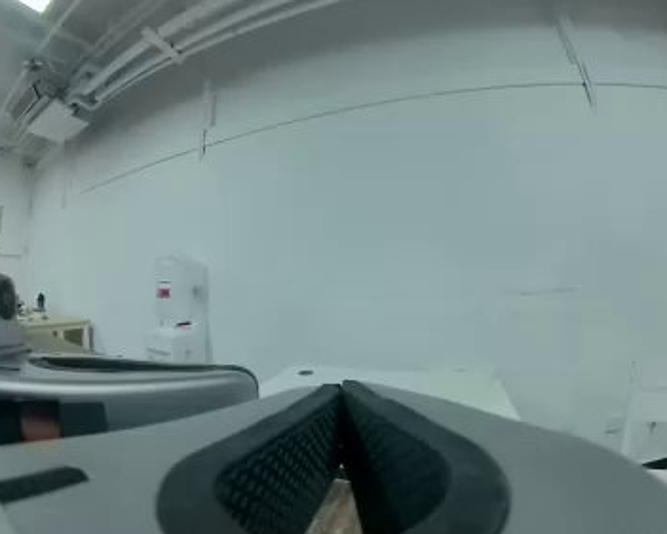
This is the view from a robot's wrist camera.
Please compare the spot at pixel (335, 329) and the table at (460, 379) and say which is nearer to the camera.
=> The table at (460, 379)
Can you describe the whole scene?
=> The view is of a room with a large, plain, pale wall and white pipes running near the ceiling at the upper left. A tall white appliance that looks like a water dispenser stands against the wall on the left, and a white tabletop sits beyond the gripper. The grey and black gripper fills the bottom of the view.
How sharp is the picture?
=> Somewhat soft and low in detail.
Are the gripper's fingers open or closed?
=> The gripper looks closed, with its finger tips meeting.
